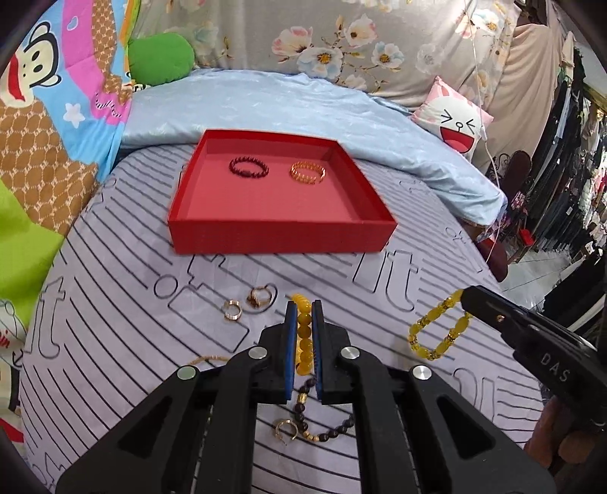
[request] Quick one: the spot at pixel <432, 373> or the spot at pixel <461, 135>, which is farther out from the camera? Answer in a sentence.
[reply] The spot at pixel <461, 135> is the more distant one.
[request] Is the gap between the camera and the spot at pixel <264, 115> smaller than 30 centimetres? Yes or no?
[reply] no
[request] How far from the camera would you say the spot at pixel <301, 87> is? Tell me briefly.
[reply] 81.9 centimetres.
[request] The spot at pixel <264, 115> from the spot at pixel <131, 297>, distance? Tell me briefly.
[reply] About 45.7 centimetres.
[request] Compute the norm of the vector from the spot at pixel <461, 135> to the spot at pixel <301, 87>. Tell me briefly.
[reply] Approximately 78.3 centimetres.
